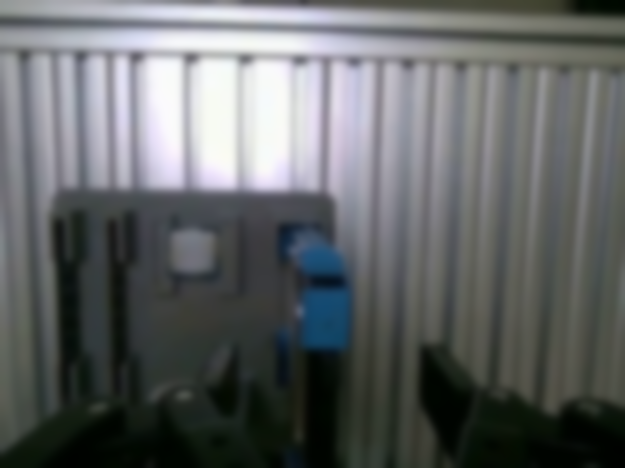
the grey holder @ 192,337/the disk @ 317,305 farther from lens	the grey holder
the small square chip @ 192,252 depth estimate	0.32 metres
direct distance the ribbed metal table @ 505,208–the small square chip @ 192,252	0.24 metres
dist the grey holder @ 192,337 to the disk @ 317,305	0.18 metres
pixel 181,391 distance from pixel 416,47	0.31 metres
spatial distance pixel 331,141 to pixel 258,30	0.09 metres
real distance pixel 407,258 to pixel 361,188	0.06 metres
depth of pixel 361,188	0.35 metres
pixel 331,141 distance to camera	0.34 metres
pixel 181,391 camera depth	0.10 metres
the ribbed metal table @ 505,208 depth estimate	0.36 metres
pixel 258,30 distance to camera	0.32 metres
